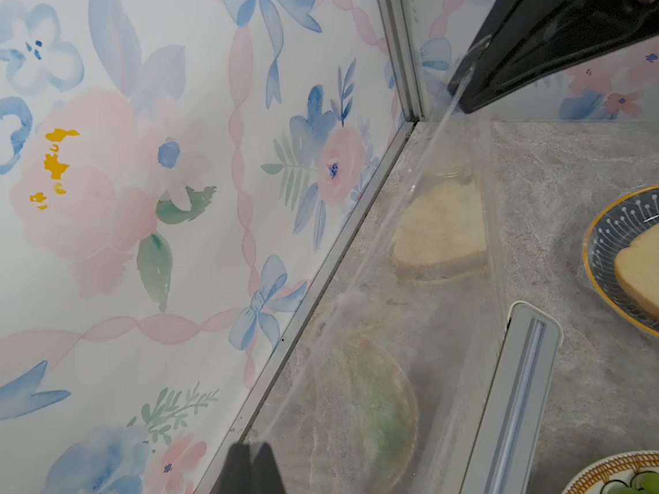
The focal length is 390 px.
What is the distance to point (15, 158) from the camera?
0.280 m

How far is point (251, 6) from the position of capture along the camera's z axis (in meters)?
0.465

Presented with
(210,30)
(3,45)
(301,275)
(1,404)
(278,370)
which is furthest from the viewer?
(301,275)

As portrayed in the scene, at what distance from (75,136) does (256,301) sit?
1.077 feet

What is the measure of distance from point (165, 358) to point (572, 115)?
0.750 meters

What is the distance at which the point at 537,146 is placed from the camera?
69.0 cm

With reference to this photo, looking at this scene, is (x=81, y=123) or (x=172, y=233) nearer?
(x=81, y=123)

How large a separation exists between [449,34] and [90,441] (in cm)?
79.1

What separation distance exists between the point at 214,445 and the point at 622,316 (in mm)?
513

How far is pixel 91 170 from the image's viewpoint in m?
0.336

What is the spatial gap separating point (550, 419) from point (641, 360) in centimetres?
10.8

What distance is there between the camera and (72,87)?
309 mm

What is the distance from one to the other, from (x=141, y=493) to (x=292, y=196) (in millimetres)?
427

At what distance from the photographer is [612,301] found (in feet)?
1.610

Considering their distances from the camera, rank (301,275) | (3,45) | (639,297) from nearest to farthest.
(3,45) < (639,297) < (301,275)

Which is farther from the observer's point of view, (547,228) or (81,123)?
(547,228)

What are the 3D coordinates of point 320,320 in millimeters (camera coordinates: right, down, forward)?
(-21, 108, 625)

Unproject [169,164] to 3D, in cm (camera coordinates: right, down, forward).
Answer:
(-18.1, -8.7, 40.7)

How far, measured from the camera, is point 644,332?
1.544 feet

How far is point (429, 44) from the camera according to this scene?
75.1 centimetres

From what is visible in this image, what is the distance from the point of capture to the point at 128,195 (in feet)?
1.222

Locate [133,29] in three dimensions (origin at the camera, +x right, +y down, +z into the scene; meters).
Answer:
(-0.193, -0.202, 0.347)

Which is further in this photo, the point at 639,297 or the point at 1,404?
the point at 639,297
